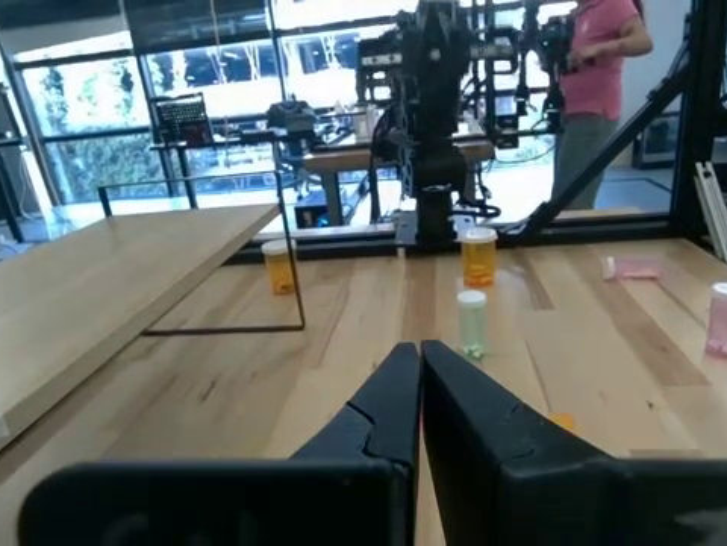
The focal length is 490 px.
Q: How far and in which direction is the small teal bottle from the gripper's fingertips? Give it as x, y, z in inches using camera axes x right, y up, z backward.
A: [3.5, -0.1, -14.3]
